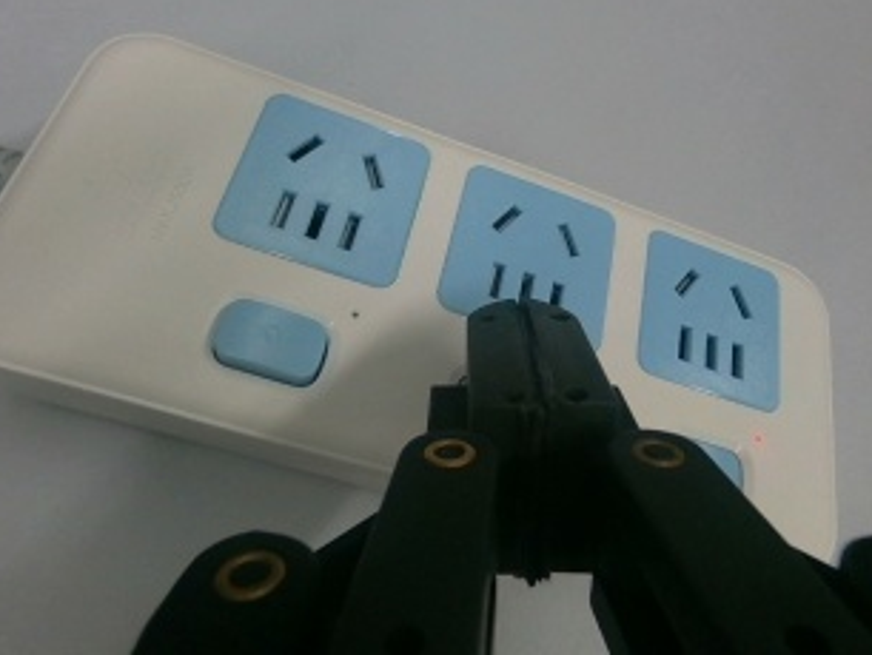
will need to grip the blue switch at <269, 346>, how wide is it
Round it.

about 1 centimetre

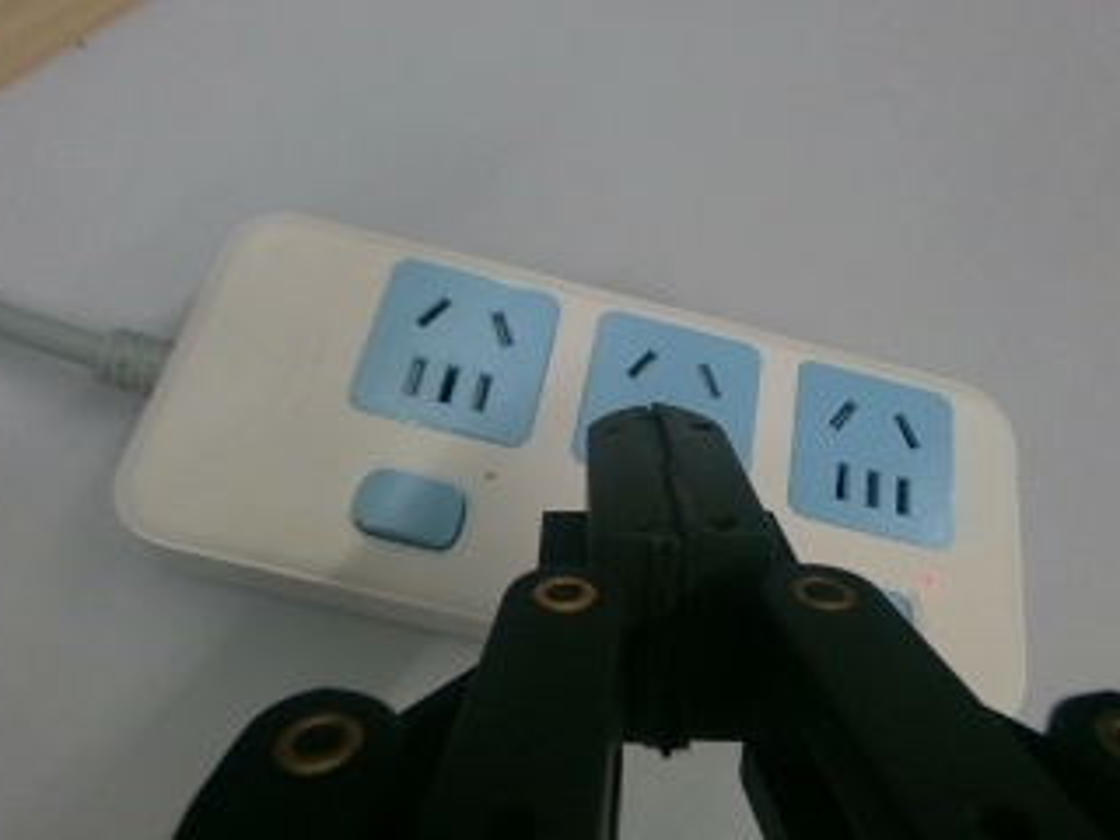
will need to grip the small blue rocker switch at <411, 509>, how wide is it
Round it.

about 1 centimetre

